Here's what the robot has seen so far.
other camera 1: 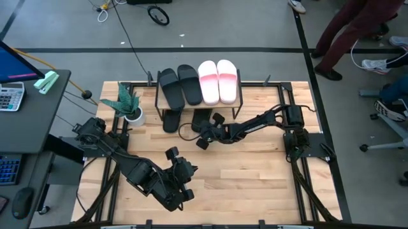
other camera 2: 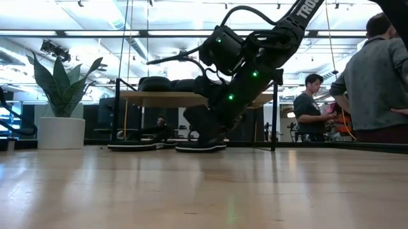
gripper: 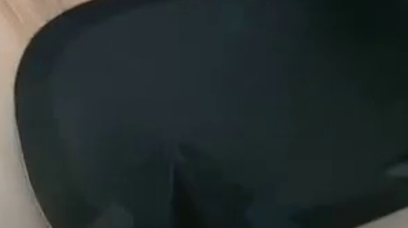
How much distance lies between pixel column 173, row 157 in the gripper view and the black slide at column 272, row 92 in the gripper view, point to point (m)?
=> 0.053 metres
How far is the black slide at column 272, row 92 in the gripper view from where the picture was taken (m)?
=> 0.142 metres
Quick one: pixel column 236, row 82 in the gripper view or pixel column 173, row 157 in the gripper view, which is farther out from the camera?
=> Pixel column 236, row 82 in the gripper view
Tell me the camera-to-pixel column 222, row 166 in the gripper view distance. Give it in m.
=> 0.128 metres
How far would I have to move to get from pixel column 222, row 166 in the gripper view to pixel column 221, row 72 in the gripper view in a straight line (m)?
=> 0.030 metres
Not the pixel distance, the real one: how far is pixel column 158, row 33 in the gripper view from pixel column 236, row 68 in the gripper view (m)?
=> 0.026 metres
